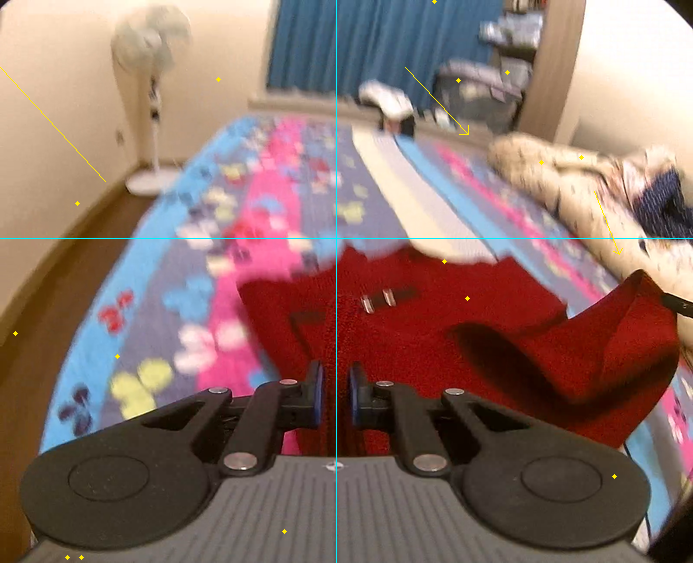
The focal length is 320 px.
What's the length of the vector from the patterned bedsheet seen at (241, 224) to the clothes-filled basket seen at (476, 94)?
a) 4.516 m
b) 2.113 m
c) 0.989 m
b) 2.113 m
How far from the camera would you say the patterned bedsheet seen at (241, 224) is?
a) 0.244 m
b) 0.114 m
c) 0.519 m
c) 0.519 m
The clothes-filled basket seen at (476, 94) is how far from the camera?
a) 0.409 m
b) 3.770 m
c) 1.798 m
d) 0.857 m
c) 1.798 m
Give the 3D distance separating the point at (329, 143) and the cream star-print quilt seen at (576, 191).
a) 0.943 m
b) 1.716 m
a) 0.943 m
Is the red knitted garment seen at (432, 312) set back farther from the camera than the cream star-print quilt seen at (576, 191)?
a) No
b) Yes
a) No
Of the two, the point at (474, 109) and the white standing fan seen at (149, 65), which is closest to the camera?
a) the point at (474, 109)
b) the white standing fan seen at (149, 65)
b) the white standing fan seen at (149, 65)
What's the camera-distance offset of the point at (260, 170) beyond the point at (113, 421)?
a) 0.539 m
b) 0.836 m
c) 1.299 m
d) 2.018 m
a) 0.539 m
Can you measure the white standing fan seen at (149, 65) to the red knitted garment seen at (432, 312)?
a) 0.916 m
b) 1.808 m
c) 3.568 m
b) 1.808 m
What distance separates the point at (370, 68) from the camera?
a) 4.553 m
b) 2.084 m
b) 2.084 m
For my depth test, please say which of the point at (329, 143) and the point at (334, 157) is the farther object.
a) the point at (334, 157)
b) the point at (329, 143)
b) the point at (329, 143)
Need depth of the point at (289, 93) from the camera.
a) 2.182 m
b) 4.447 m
a) 2.182 m
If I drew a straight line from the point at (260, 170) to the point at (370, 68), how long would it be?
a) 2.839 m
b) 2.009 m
b) 2.009 m
